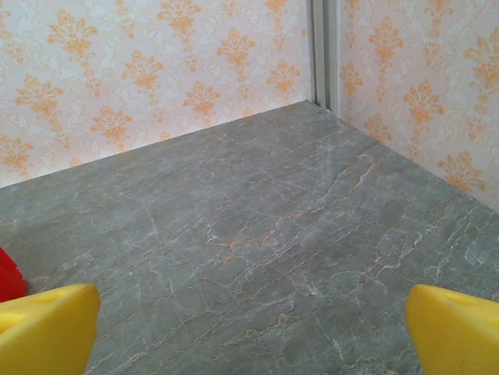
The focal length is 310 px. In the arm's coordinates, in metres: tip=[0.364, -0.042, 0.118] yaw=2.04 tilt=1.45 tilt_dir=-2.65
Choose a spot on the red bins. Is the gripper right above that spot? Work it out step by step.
Red bins: pixel (9, 277)
Where the gripper would land: below the image
Offset right in the image: about -0.207 m
Offset up in the image: about 0.099 m
Image right, in the arm's axes = (cos(yaw), sin(yaw)) = (cos(2.04), sin(2.04)) = (-0.452, 0.892)
Image up, in the arm's axes = (-sin(yaw), cos(yaw)) = (-0.892, -0.452)
Move = offset right * image right + offset up * image up = -0.207 * (-0.452, 0.892) + 0.099 * (-0.892, -0.452) = (0.005, -0.229) m
New position = tip + move = (0.364, -0.042) + (0.005, -0.229) = (0.369, -0.271) m
Length of the move = sqrt(0.005^2 + (-0.229)^2) = 0.229 m
Lined up (within 0.02 m)? 0.229 >= 0.02, so no
